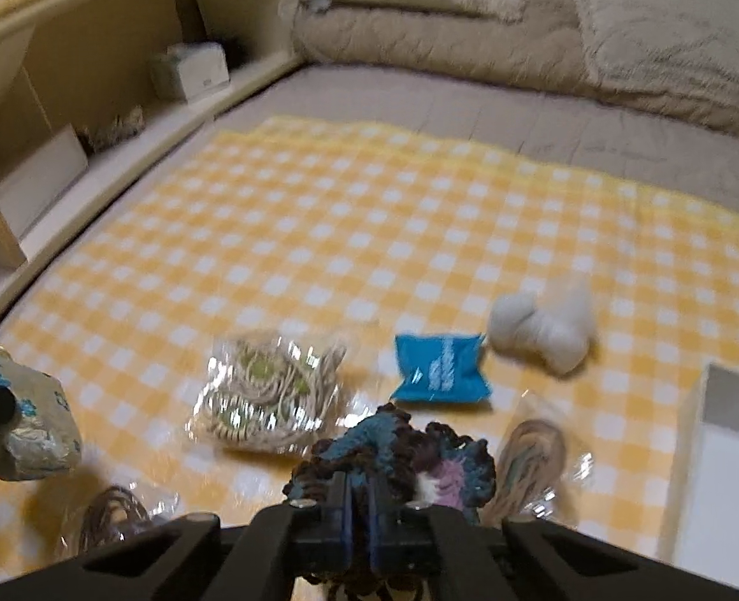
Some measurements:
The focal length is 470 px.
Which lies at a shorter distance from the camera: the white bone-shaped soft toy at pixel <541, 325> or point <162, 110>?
The white bone-shaped soft toy at pixel <541, 325> is in front.

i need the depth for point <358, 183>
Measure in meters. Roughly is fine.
0.48 meters.

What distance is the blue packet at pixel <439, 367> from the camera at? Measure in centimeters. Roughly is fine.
29 centimeters from the camera.

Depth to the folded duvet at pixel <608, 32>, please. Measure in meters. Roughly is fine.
I'd estimate 0.60 meters.

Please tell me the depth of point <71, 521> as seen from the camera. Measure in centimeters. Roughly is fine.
The camera is 23 centimeters from point <71, 521>.

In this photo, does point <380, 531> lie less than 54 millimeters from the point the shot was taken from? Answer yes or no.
No

